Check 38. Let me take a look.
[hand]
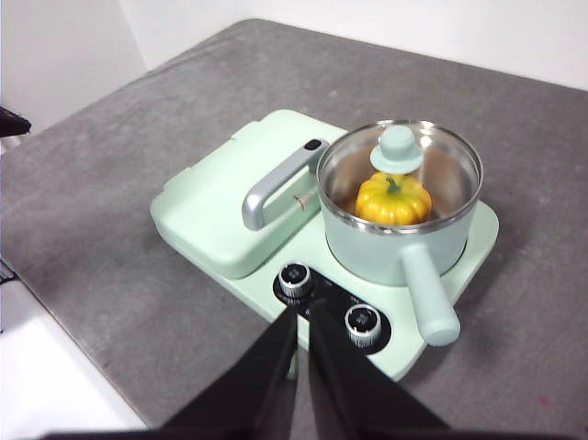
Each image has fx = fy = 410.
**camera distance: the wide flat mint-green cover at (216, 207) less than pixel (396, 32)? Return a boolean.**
True

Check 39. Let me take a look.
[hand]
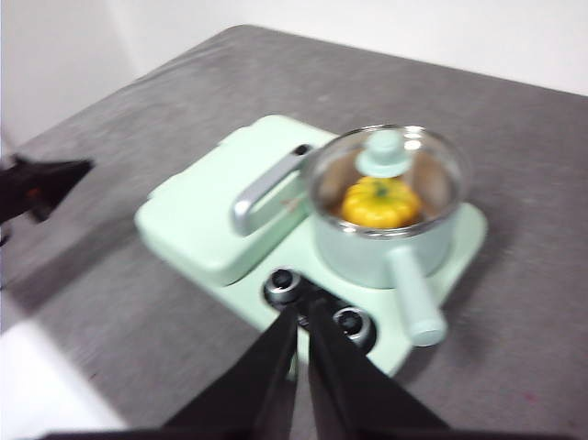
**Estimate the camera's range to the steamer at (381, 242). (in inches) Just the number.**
14.6

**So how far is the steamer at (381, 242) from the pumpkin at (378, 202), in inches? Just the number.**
3.0

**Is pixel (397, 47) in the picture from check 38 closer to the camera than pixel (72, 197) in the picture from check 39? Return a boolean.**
False

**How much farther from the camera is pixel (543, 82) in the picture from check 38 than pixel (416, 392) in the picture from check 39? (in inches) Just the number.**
12.3

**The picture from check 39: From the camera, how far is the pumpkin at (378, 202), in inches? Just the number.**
17.2

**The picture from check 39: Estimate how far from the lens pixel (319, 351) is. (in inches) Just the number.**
3.6

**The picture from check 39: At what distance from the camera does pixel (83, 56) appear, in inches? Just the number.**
55.0

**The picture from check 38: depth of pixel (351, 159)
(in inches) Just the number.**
17.8

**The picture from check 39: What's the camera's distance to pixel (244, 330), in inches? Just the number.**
18.7

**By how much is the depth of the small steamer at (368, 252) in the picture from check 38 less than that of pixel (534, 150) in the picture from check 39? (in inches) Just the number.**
8.6

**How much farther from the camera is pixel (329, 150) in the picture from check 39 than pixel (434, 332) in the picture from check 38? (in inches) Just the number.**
4.8

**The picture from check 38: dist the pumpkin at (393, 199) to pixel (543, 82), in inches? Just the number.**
18.9

